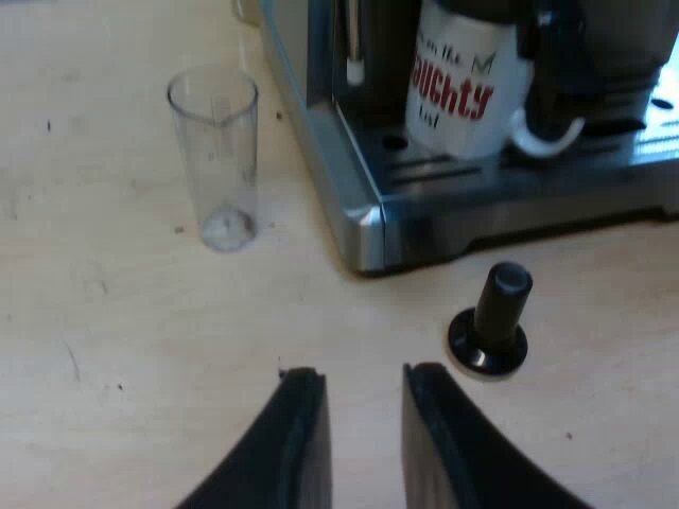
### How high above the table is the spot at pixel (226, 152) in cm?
9.1

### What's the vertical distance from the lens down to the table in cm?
33.9

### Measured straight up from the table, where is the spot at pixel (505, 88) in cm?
11.9

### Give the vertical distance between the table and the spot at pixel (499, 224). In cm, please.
3.4

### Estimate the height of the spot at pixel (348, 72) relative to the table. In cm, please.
8.8

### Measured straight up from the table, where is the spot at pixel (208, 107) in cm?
9.6

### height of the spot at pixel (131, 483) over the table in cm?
0.0

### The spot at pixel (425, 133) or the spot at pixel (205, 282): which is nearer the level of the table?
spot at pixel (205, 282)

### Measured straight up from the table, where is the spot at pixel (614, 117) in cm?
5.7

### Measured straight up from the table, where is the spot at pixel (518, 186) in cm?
5.6

